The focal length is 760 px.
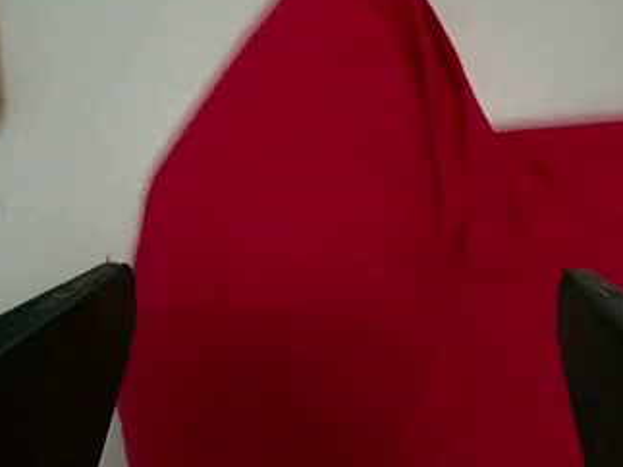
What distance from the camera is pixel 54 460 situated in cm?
11.9

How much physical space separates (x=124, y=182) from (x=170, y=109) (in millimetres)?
35

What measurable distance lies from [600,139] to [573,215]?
0.035 meters

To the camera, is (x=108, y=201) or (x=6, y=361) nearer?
(x=6, y=361)

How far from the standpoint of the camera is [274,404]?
0.967 ft

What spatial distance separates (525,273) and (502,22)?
0.352ft

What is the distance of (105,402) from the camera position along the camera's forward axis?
0.459 feet

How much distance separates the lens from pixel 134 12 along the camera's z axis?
313 millimetres

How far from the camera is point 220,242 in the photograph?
0.298 m

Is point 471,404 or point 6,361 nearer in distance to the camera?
point 6,361

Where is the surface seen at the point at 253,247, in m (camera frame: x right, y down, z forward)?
(-0.022, 0.005, 0.298)

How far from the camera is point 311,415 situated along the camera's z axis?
0.969 ft

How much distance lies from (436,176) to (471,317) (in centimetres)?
5.8

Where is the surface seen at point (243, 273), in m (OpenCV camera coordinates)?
(-0.026, 0.015, 0.298)

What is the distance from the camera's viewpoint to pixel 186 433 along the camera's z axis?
0.293 m

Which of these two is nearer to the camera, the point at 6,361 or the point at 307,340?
the point at 6,361

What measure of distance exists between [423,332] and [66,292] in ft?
0.630

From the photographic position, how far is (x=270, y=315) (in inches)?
11.67

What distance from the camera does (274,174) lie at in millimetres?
299

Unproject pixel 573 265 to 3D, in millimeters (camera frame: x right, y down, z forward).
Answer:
(109, 13, 308)

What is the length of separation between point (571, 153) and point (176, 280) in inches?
6.72
